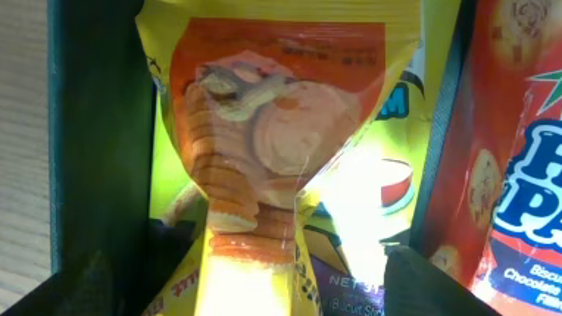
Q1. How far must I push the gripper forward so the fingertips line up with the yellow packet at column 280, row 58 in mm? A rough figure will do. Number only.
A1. 27

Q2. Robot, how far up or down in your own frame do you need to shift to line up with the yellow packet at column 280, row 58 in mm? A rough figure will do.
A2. 39 up

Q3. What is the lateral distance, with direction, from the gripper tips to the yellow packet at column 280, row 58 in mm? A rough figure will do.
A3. 8 to the right

